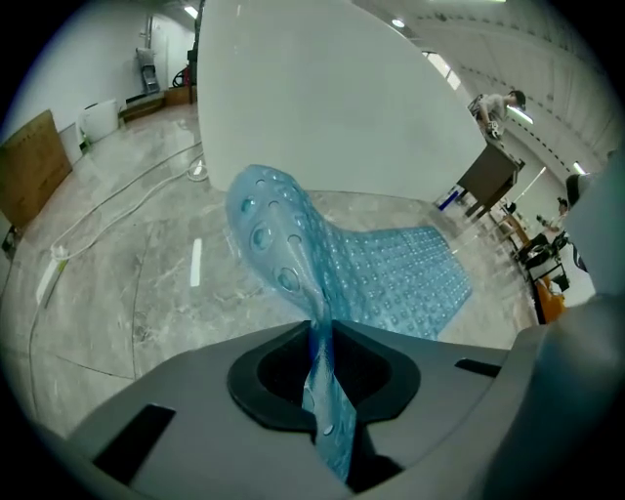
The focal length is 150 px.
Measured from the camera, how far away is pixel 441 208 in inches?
34.84

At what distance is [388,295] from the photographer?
0.37 metres

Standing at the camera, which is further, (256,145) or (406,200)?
(406,200)

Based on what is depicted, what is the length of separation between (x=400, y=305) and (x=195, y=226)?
1.970 ft

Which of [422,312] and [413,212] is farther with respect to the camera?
[413,212]

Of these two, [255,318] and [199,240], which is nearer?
[255,318]

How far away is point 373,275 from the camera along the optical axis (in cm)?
39.3

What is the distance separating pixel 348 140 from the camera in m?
0.40

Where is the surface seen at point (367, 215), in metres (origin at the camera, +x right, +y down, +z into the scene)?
(0.195, -0.132, 0.550)

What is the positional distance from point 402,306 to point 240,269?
429mm

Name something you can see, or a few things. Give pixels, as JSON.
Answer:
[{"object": "large white curved panel", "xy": [323, 99]}]

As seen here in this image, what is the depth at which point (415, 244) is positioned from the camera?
53.2 cm

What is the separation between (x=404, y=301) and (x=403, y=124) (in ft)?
1.93

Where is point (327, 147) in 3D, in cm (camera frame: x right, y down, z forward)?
(3.2, -31.9, 41.1)

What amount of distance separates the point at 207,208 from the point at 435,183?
3.723ft

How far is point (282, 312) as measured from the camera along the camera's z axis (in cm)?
28.6

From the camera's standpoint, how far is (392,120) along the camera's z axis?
0.36 meters

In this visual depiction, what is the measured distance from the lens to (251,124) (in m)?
0.29
